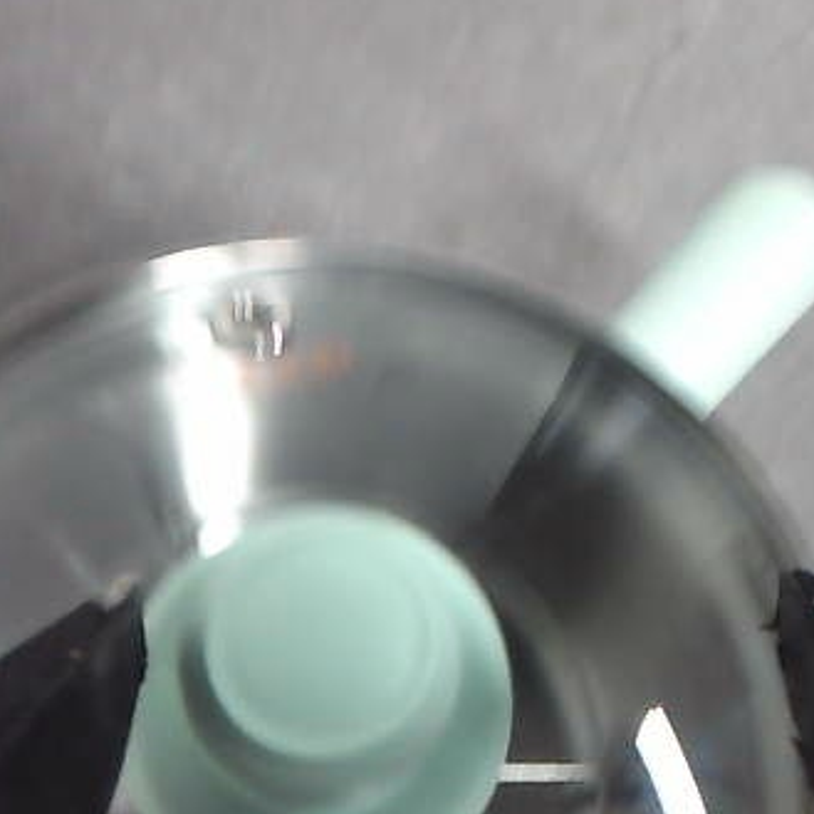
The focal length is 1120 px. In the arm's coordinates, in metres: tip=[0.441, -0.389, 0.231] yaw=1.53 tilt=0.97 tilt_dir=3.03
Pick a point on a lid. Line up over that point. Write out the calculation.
Lid: at (157, 421)
Spot straight below the gripper: (466, 640)
Offset right in the picture ~ -0.049 m
Offset up in the picture ~ 0.053 m
Picture right, in the arm's axes = (cos(yaw), sin(yaw)) = (cos(1.53), sin(1.53)) = (0.041, 0.999)
Picture up, in the arm's axes = (-sin(yaw), cos(yaw)) = (-0.999, 0.041)
Move = offset right * picture right + offset up * picture up = -0.049 * (0.041, 0.999) + 0.053 * (-0.999, 0.041) = (-0.055, -0.047) m
Target = tip + move = (0.441, -0.389) + (-0.055, -0.047) = (0.386, -0.436) m
Length of the move = sqrt((-0.055)**2 + (-0.047)**2) = 0.072 m
Already lined up (within 0.02 m)? 0.072 >= 0.02, so no
